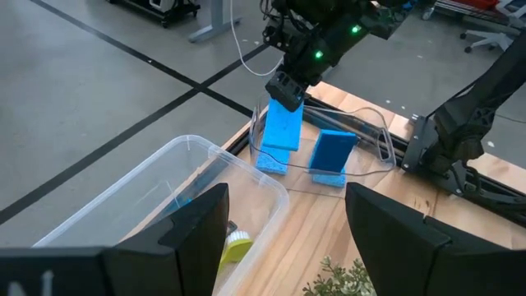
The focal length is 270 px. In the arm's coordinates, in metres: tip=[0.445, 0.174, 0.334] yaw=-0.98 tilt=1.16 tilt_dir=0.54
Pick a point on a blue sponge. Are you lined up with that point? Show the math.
Blue sponge: at (267, 164)
Where the gripper would land if lowered vertically: below the image
Error right in the image ≈ 0.026 m
Error up in the image ≈ 0.298 m
Image right, in the arm's axes = (cos(yaw), sin(yaw)) = (cos(-0.98), sin(-0.98)) = (0.557, -0.830)
Image up, in the arm's axes = (-sin(yaw), cos(yaw)) = (0.830, 0.557)
Move = error right * image right + error up * image up = 0.026 * (0.557, -0.830) + 0.298 * (0.830, 0.557) = (0.262, 0.144) m
New position = tip + move = (0.445, 0.174) + (0.262, 0.144) = (0.707, 0.318) m
Length of the move = sqrt(0.262^2 + 0.144^2) = 0.299 m
Lined up (within 0.02 m)? 0.299 >= 0.02, so no
